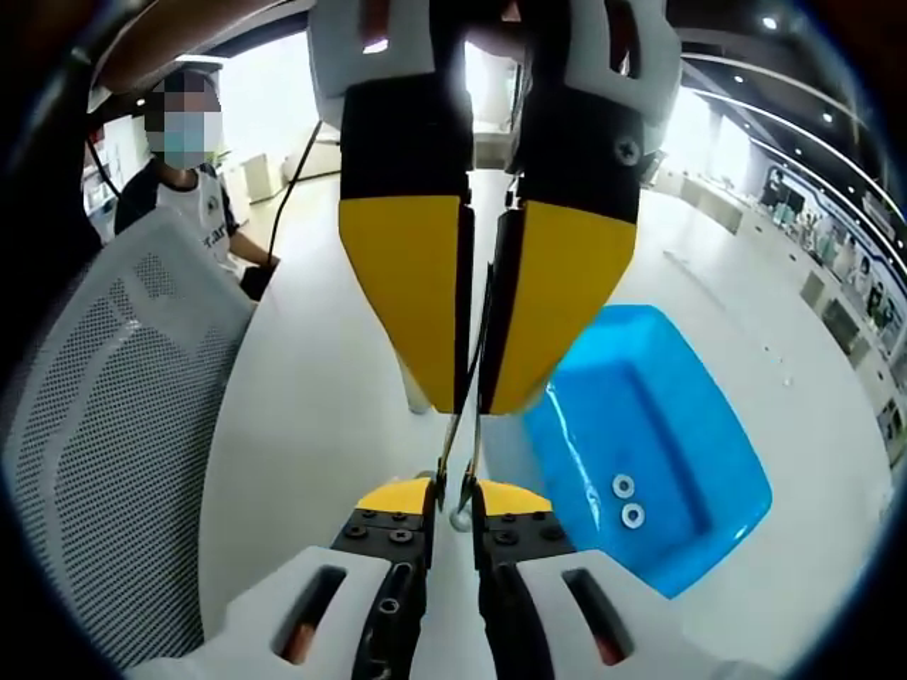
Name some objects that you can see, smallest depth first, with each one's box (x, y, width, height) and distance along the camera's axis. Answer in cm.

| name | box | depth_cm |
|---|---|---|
| white metal washer | [622, 503, 23, 27] | 12.9 |
| white metal washer | [612, 475, 23, 25] | 14.2 |
| blue plastic tray | [523, 306, 249, 292] | 15.3 |

